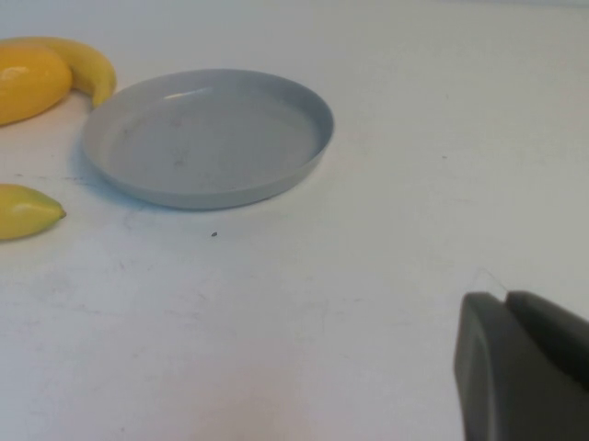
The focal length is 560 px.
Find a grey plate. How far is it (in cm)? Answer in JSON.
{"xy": [206, 139], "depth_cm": 46.1}
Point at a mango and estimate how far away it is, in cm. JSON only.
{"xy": [28, 82], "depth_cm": 46.0}
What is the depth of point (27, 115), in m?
0.475
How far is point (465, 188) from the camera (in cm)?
41.7
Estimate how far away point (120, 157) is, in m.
0.437
